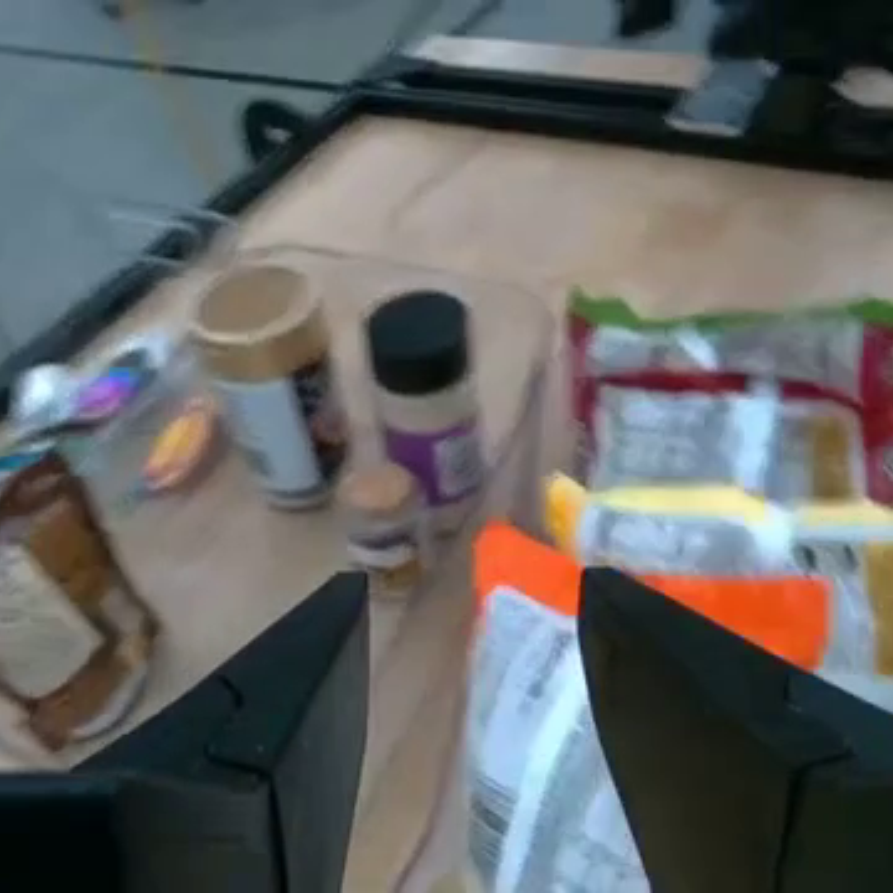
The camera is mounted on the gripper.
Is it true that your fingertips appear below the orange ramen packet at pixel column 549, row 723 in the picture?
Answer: no
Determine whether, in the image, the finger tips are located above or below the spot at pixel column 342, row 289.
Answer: below
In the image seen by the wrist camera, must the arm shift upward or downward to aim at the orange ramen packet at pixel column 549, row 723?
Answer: down
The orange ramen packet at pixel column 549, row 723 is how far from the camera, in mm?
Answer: 226
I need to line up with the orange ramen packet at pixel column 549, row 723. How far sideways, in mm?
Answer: right 34
